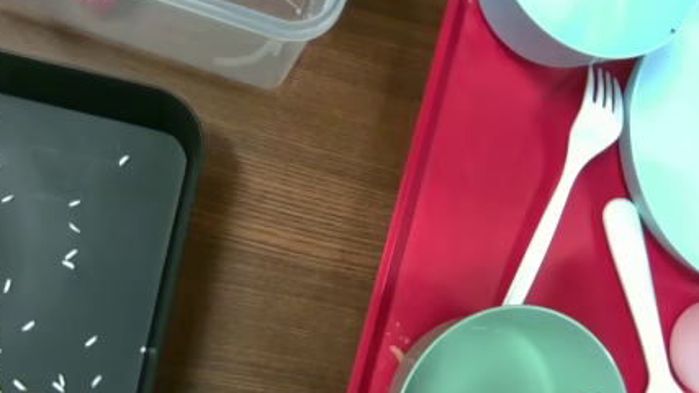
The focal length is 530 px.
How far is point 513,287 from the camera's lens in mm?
294

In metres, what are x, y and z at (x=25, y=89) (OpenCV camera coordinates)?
(-0.152, -0.050, 0.243)

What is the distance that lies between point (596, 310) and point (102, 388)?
27.1 cm

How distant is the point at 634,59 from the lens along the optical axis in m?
0.335

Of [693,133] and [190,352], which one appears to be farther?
[693,133]

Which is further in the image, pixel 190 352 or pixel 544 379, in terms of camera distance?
pixel 544 379

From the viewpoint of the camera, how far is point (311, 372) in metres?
0.272

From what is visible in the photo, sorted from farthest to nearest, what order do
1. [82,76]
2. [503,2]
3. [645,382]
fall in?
[645,382] → [503,2] → [82,76]

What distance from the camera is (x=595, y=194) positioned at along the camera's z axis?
1.044ft

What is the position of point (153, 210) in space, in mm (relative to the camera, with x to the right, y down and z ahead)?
(-98, 7, 260)

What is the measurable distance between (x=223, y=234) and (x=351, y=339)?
0.087 metres

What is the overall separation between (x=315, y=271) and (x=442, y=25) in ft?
0.487

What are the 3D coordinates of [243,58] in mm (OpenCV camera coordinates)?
(-51, -65, 254)

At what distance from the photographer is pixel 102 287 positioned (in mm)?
250

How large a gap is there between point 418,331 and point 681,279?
0.554ft

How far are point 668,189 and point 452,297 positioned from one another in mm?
150

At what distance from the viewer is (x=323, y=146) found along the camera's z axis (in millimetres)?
288

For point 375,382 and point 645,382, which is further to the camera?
point 645,382

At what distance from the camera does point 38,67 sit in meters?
0.226

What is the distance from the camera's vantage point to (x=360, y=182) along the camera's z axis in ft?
0.952

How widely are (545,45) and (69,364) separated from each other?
0.288 meters

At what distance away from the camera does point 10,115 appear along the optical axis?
0.249m

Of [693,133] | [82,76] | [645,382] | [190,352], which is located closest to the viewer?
[82,76]
